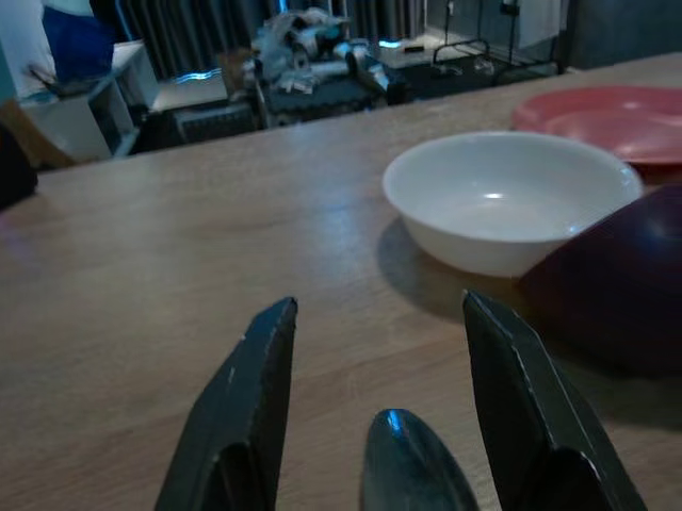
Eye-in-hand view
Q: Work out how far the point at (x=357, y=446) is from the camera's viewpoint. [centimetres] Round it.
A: 19
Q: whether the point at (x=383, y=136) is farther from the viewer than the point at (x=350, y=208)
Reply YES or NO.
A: YES
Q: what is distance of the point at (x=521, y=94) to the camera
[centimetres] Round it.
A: 55
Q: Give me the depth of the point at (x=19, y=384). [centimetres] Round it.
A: 25
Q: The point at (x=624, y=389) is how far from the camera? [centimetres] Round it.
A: 20
